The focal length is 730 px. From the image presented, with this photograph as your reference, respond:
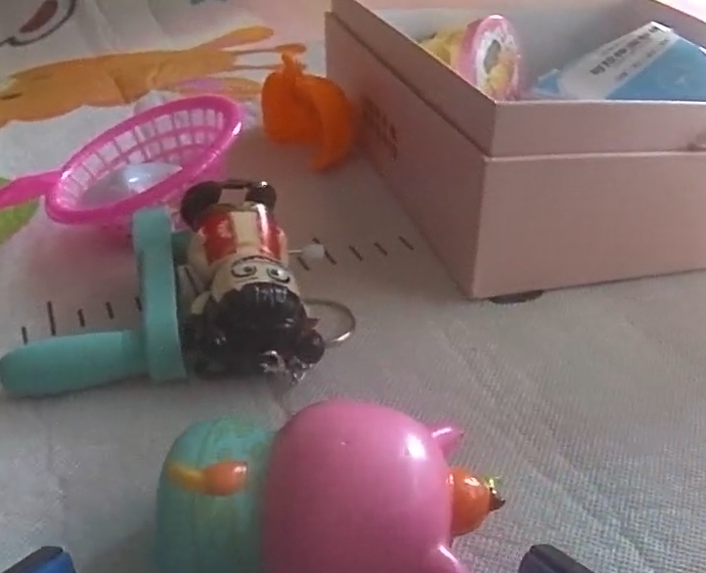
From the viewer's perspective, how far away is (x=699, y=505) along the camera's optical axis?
0.570 feet

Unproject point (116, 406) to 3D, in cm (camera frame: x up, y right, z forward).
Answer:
(-3.4, -6.7, 20.0)

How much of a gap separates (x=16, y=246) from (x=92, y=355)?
0.337 ft

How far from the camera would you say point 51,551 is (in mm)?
121

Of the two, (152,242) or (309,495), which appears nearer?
(309,495)

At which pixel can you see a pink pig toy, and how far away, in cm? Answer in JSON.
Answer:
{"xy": [322, 510], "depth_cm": 13.1}

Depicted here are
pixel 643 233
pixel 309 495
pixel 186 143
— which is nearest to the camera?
pixel 309 495

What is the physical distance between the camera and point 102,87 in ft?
1.412

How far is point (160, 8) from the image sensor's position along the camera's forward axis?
57.9cm

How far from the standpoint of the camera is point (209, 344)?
7.89 inches

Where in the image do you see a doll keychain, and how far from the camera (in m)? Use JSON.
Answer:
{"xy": [243, 286], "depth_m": 0.199}

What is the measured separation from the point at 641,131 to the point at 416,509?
0.156 m

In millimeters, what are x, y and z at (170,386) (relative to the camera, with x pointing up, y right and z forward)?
(-29, -53, 208)

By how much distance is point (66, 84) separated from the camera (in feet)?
1.474

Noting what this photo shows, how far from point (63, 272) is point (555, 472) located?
0.613 feet

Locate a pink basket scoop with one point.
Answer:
[146, 158]

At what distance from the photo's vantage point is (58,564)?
0.119m

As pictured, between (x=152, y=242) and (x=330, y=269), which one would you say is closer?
(x=152, y=242)

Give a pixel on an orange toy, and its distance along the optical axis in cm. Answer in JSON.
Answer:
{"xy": [307, 110], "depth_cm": 32.5}

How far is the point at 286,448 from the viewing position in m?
0.140

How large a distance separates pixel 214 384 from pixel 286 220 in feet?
0.324
